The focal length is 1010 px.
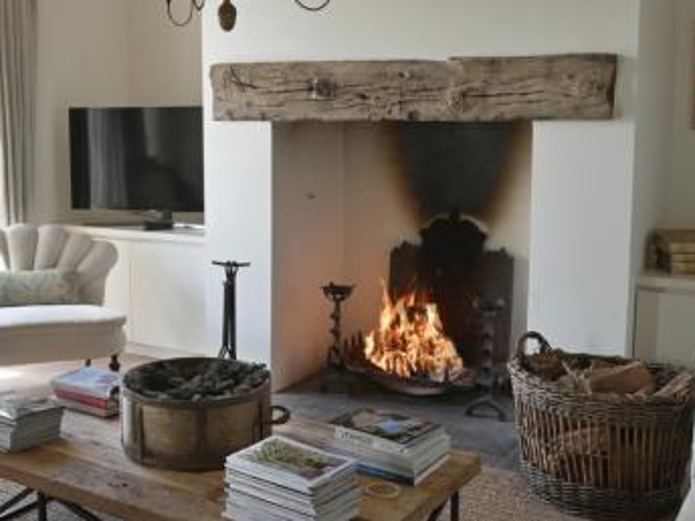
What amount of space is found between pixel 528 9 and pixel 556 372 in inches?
58.9

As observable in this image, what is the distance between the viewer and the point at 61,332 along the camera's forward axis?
4683 mm

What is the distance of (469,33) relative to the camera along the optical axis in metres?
4.30

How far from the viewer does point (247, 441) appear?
2860mm

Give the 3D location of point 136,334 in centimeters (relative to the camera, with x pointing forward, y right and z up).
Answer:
(575, -123, -43)

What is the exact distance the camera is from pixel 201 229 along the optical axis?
5634 millimetres

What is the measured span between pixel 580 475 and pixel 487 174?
1.82m

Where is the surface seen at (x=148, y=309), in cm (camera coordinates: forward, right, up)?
(566, -114, -28)

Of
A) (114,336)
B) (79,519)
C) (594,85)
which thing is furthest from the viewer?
(114,336)

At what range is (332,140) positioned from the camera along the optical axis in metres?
5.27

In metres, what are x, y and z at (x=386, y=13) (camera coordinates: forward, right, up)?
(4.45, 0.16, 1.09)

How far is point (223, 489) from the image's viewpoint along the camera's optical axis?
265 cm

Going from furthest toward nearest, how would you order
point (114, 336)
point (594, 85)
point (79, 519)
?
point (114, 336) → point (594, 85) → point (79, 519)

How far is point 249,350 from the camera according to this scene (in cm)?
494

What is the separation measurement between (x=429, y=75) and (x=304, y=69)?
23.9 inches

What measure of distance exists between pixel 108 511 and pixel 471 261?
282cm

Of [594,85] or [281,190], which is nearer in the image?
[594,85]

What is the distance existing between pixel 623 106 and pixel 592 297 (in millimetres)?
779

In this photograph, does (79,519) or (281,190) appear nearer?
(79,519)

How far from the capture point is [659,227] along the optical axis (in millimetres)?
4706

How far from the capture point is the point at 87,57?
5.98 metres

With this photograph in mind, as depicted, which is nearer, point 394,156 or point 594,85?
point 594,85

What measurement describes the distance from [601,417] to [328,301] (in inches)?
85.3
